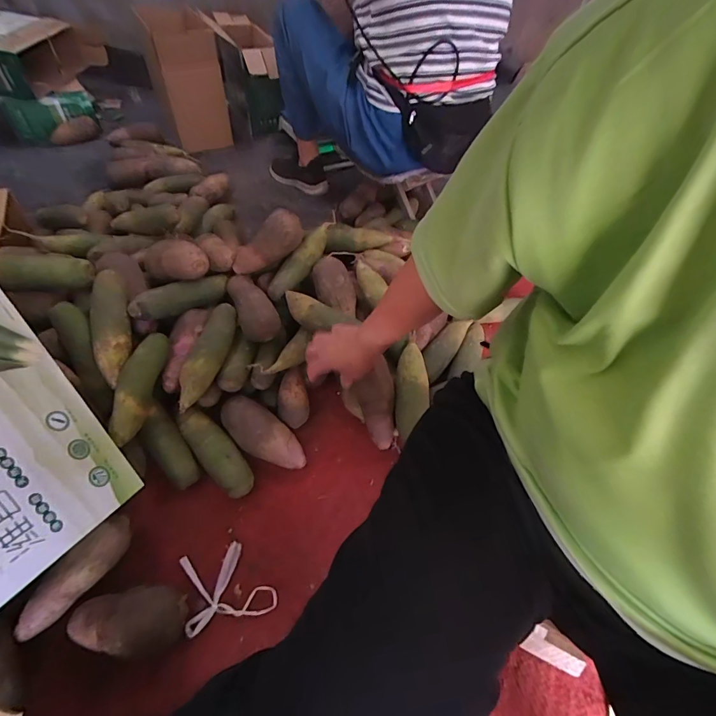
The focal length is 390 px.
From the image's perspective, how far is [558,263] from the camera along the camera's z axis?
0.650 feet

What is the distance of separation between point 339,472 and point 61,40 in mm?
1797

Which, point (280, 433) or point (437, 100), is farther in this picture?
point (437, 100)

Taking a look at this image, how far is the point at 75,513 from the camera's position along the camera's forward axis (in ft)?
1.609

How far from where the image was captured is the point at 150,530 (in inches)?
24.09

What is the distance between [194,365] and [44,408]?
0.203 m

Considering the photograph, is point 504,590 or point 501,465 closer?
point 504,590

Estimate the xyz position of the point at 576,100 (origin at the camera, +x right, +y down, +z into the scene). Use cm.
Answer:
(9.0, -10.6, 16.2)

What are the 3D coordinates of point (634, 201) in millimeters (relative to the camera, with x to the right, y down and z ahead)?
(115, -65, 164)

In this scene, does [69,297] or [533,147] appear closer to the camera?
[533,147]

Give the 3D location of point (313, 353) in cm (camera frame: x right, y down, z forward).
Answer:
(-7.0, -0.7, 61.1)

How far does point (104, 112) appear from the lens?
1634 millimetres

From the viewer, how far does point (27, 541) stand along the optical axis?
43.6 centimetres

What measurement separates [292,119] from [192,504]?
1.076 meters

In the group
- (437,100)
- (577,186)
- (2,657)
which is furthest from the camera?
(437,100)

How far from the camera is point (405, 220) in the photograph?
1127mm

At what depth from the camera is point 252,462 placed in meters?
0.683

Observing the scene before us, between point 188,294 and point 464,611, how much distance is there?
0.685 meters

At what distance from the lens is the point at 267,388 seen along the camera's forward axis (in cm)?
72.1

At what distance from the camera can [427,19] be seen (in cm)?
77.9

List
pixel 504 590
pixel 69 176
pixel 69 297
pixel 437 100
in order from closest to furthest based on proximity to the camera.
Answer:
pixel 504 590 < pixel 69 297 < pixel 437 100 < pixel 69 176

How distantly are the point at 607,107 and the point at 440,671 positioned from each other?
1.012 ft

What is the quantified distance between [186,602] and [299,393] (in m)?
0.346
